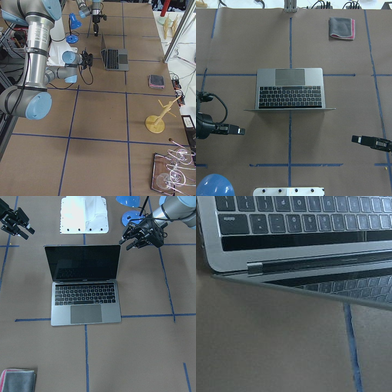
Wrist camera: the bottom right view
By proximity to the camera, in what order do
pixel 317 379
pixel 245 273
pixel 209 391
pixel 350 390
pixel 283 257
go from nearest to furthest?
pixel 209 391 < pixel 245 273 < pixel 283 257 < pixel 317 379 < pixel 350 390

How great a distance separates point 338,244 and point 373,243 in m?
0.053

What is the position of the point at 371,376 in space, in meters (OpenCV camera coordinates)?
(0.079, 0.084, 0.373)

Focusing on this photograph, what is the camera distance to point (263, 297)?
11.62 inches

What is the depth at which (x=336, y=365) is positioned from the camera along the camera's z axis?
0.342 meters

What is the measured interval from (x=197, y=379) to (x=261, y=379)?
56mm

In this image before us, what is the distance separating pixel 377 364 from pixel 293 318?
0.122 m

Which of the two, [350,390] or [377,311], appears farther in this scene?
[377,311]

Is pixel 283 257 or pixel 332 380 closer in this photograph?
pixel 283 257

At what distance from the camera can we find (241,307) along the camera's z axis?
0.280 m

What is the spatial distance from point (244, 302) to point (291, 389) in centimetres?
8.6

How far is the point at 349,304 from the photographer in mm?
364

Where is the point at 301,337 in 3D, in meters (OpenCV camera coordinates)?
(0.007, 0.039, 0.317)

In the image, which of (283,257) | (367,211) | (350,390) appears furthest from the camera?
(367,211)

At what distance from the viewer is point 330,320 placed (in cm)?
34.3

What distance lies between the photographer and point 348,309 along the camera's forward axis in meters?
0.363

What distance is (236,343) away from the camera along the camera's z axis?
274mm

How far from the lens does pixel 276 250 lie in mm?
299

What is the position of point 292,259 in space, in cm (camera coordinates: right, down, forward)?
(-0.1, -3.0, 30.9)

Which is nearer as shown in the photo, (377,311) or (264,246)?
(264,246)

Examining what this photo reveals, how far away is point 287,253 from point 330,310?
0.076 m

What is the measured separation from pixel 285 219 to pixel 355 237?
0.088 metres

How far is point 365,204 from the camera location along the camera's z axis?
0.382 meters
